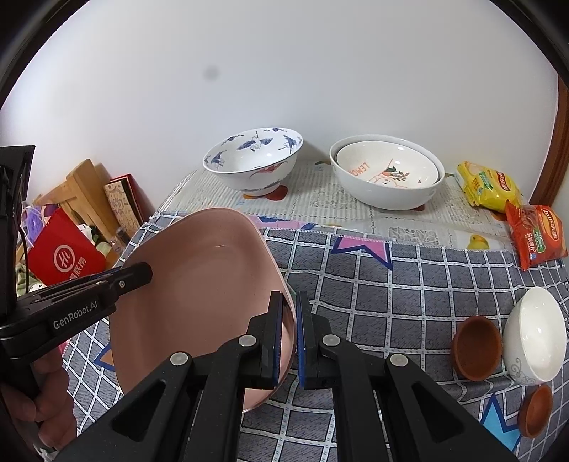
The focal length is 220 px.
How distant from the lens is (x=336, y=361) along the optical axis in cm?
6.7

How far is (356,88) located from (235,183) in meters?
0.290

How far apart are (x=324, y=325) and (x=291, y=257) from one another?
0.192 m

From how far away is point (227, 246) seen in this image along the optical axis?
0.159 metres

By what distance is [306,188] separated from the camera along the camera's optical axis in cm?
38.8

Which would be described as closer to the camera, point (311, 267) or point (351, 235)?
point (311, 267)

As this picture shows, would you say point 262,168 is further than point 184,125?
No

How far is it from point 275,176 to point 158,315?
26.4 centimetres

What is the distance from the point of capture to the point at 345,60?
0.288 meters

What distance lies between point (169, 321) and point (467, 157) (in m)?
0.593

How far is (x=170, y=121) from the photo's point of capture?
43.5cm

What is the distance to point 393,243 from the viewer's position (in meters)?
0.271

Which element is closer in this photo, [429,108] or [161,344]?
[161,344]

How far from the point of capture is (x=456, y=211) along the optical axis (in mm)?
302

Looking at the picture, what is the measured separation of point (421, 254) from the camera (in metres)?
0.254

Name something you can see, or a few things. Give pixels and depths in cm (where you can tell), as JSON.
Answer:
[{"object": "small white bowl", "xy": [535, 334]}, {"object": "blue-and-white crane bowl", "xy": [254, 160], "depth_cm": 43.3}]

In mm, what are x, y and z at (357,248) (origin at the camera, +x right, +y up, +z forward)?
(89, -9, 274)

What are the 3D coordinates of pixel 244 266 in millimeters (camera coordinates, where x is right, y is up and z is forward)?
(-30, -16, 147)
